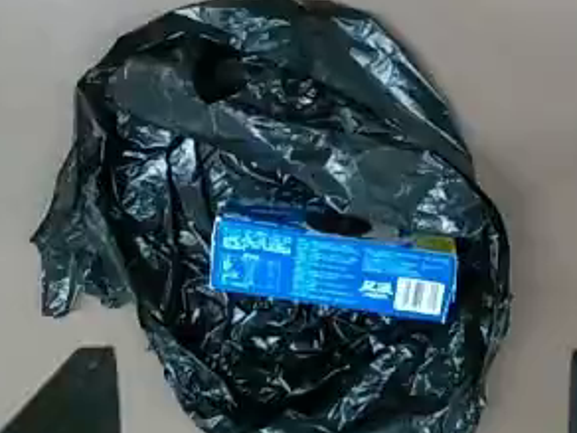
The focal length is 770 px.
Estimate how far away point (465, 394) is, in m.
0.58
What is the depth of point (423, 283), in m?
0.56
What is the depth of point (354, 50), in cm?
53.2
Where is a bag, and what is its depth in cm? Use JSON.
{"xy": [287, 163], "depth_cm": 50.9}
